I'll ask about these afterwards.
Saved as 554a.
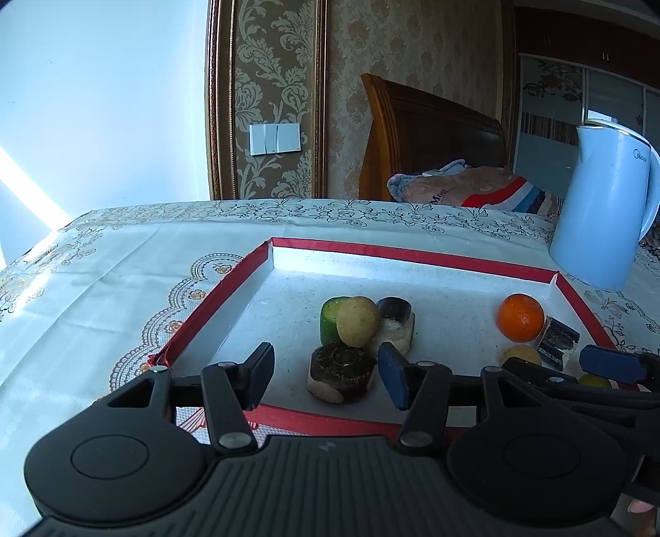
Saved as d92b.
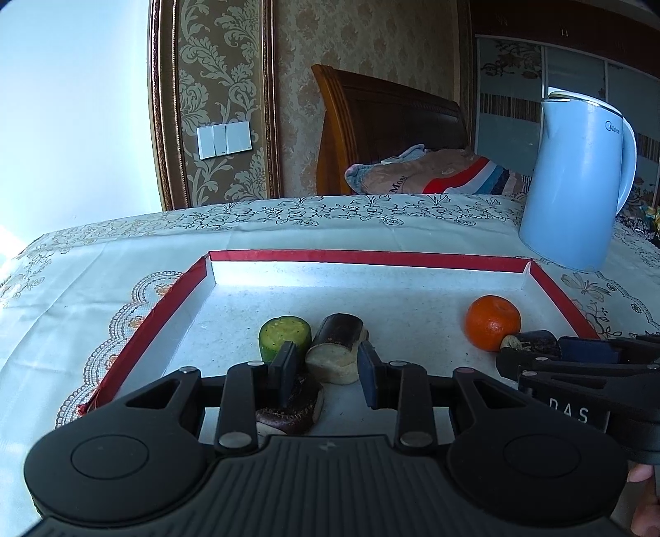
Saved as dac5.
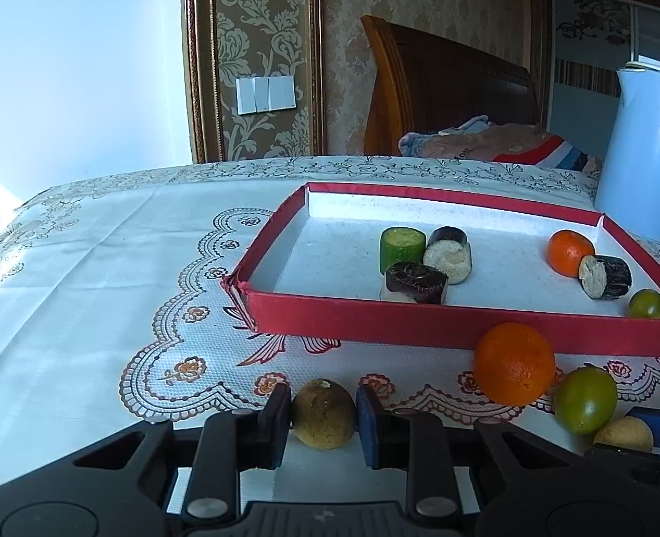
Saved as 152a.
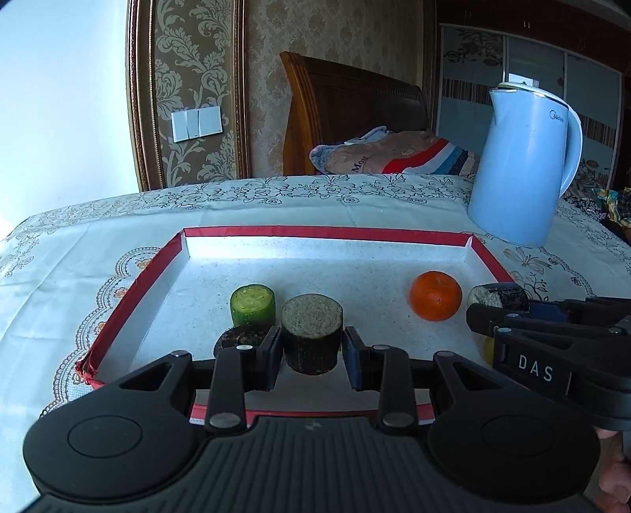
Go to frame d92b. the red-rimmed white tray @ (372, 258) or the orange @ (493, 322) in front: The orange
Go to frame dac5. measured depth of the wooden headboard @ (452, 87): 141.3 cm
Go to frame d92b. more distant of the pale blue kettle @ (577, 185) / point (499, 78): Point (499, 78)
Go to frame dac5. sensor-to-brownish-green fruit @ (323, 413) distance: 13.6 cm
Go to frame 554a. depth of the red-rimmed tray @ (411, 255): 29.5 cm
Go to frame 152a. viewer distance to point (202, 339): 20.9 cm
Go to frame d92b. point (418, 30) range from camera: 146.5 cm
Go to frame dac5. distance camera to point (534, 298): 25.6 cm
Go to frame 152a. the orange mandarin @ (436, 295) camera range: 21.5 cm
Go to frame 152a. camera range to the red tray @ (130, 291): 20.3 cm
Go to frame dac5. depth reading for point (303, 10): 87.8 cm
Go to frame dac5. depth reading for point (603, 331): 18.8 cm
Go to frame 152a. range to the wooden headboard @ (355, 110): 133.0 cm
